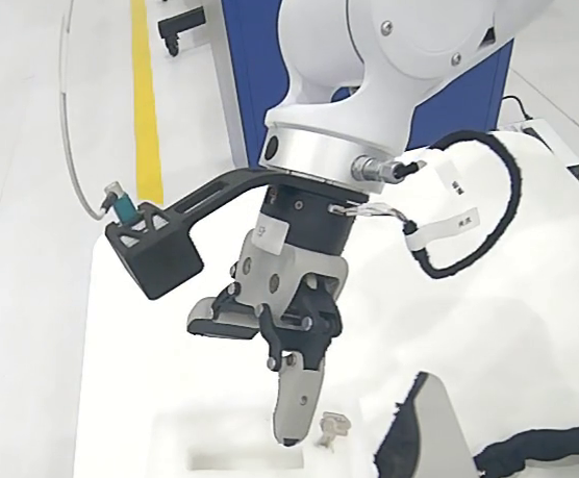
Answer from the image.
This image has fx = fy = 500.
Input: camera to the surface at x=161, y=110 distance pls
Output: 2255 millimeters
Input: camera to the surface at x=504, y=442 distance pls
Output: 427 millimeters
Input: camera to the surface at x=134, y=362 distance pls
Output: 534 millimeters
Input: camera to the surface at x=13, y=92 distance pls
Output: 2696 millimeters
